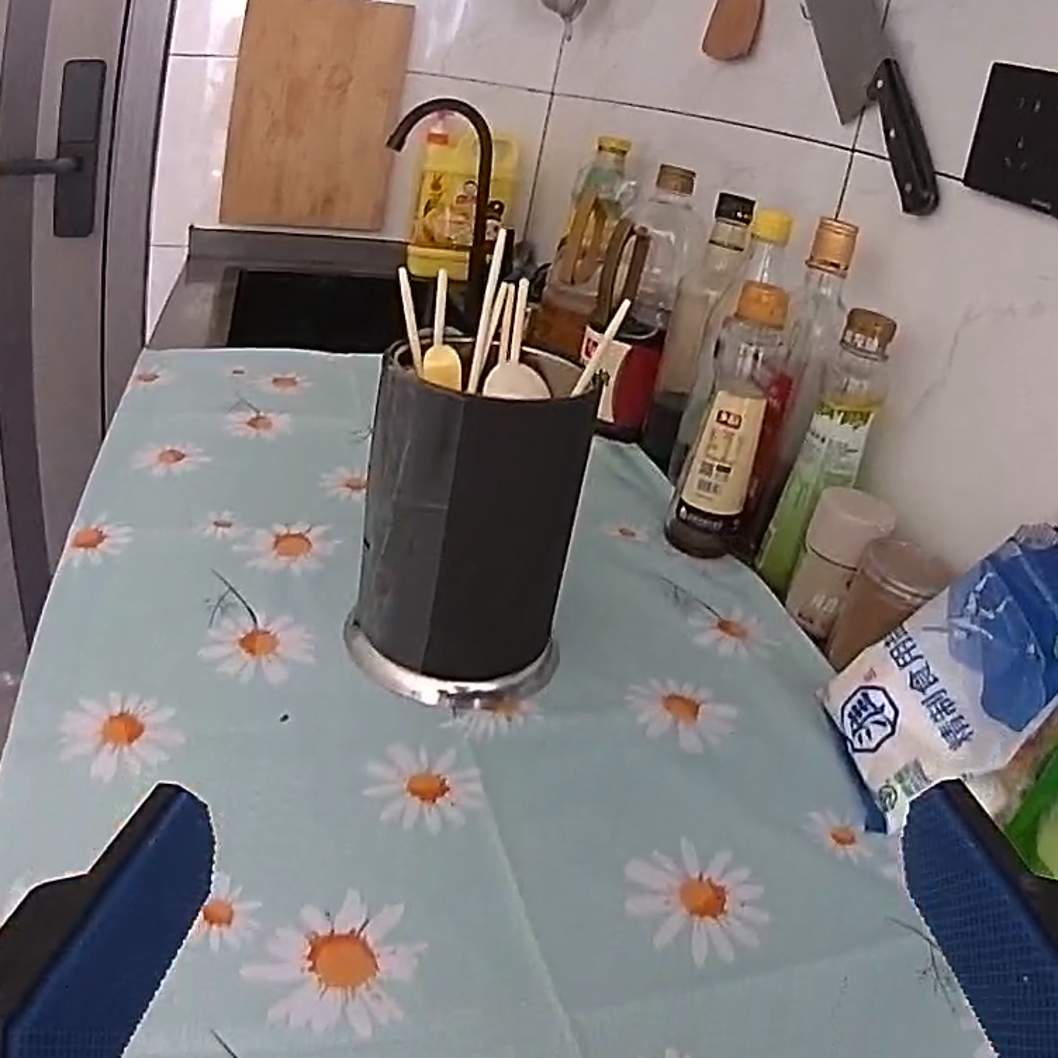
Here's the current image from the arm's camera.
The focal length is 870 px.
The dark round utensil holder: how wide (cm)? Just the number. Answer: 10.2
Tell me which of the cleaver and the dark round utensil holder is more distant from the lens. Answer: cleaver
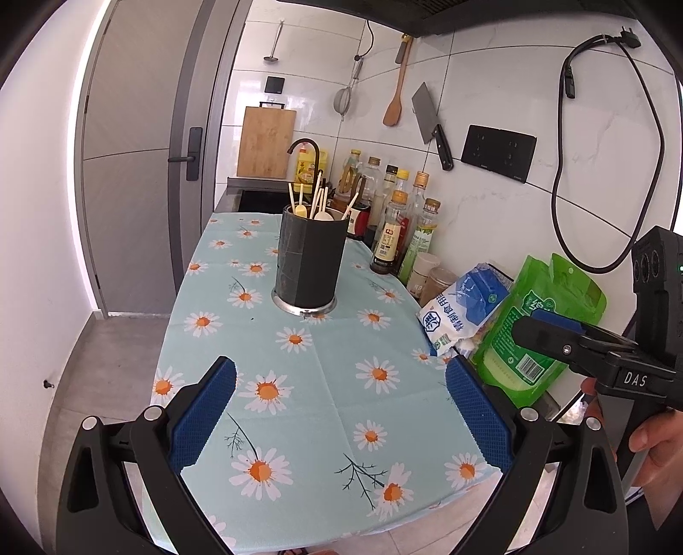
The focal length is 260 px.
The black utensil holder: how wide (cm)? Just the number. Answer: 10.1
Tell me which of the cleaver and the black utensil holder is more distant from the lens. Answer: cleaver
